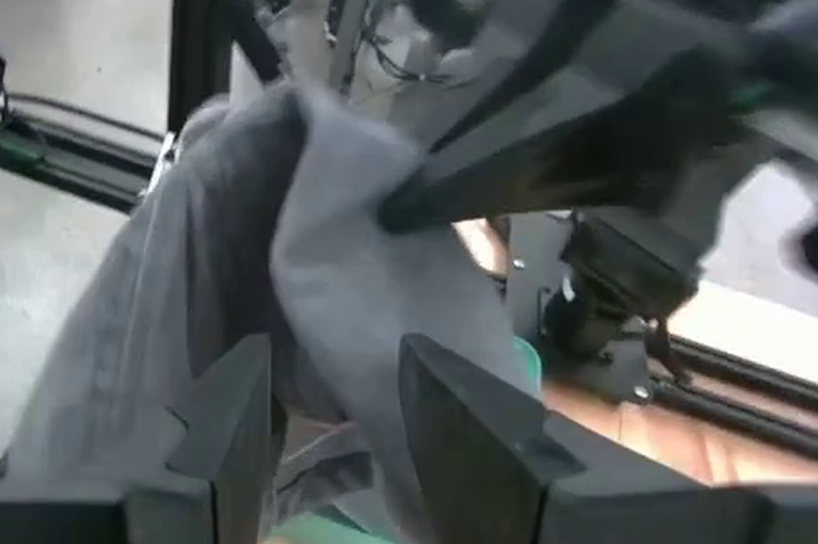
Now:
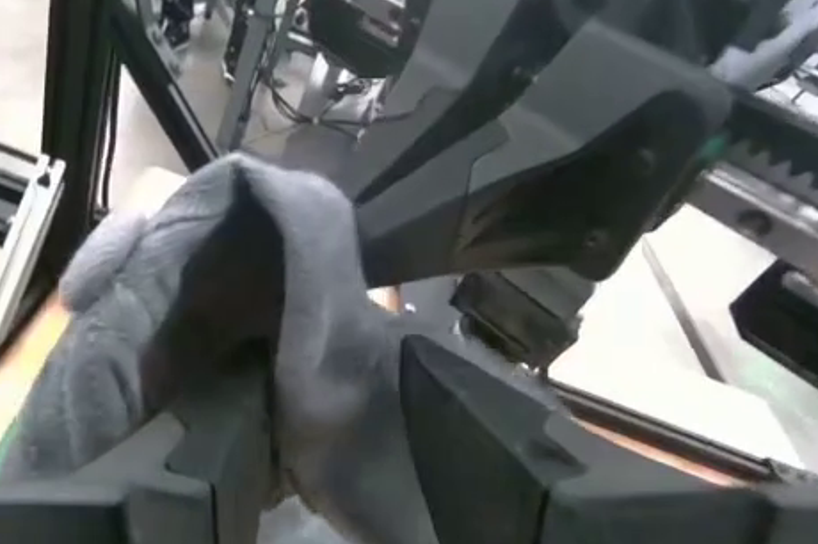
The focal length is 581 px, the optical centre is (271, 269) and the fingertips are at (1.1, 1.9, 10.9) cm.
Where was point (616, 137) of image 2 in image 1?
[651, 90]
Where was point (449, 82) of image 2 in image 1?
[510, 52]
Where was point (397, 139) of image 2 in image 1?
[465, 101]
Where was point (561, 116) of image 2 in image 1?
[604, 75]
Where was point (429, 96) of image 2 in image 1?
[492, 65]
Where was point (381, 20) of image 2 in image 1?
out of view
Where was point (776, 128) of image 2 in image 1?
[814, 74]
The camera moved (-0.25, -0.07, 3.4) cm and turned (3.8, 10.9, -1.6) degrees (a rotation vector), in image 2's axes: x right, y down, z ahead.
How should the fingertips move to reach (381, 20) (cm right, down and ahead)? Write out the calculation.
Match in image 1: out of view, so can't triangulate
Estimated depth ≈ 17.0 cm
Right of the camera = (x - centre x) * depth / focal length = (381 - 271) * 17.0 / 581 = 3.2 cm
Down from the camera = (y - centre y) * depth / focal length = (20 - 269) * 17.0 / 581 = -7.3 cm
From the fingertips = (right, down, depth) - fingertips = (3.2, -7.3, 17.0) - (1.1, 1.9, 10.9) = (2.1, -9.2, 6.1) cm
Between the fingers? no
